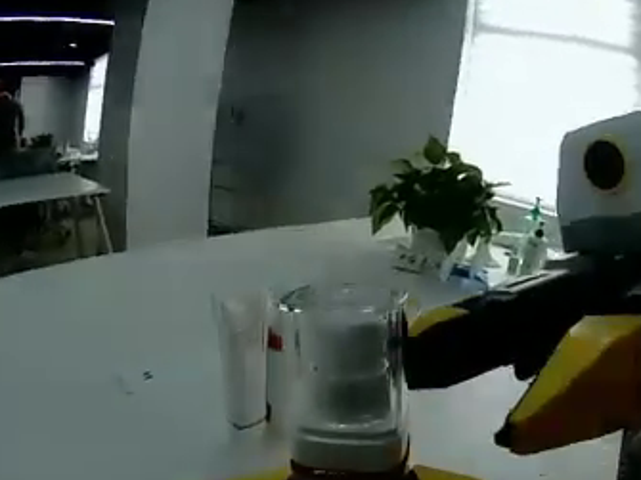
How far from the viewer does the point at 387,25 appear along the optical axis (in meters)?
2.688

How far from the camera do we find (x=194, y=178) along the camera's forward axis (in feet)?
9.556

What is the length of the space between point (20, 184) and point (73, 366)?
2535 millimetres

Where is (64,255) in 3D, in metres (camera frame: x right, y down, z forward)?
(-2.256, 0.071, 3.046)

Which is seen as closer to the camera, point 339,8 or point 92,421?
point 92,421

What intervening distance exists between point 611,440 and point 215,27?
3114mm

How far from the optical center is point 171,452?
37.4 centimetres

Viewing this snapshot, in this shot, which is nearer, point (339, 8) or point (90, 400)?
point (90, 400)

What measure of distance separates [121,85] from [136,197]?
2.705 feet

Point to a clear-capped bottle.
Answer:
[343,452]

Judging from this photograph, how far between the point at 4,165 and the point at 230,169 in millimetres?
2124

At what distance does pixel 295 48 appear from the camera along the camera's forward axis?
3.188 m

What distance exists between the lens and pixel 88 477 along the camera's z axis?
313mm

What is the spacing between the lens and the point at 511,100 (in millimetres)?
2255

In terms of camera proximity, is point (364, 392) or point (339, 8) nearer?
point (364, 392)

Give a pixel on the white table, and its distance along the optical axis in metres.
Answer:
(39,433), 0.351 metres

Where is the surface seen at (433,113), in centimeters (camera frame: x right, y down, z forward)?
(74.6, -86.7, 257.3)

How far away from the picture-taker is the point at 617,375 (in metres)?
0.070

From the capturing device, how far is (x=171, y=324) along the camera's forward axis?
0.664m
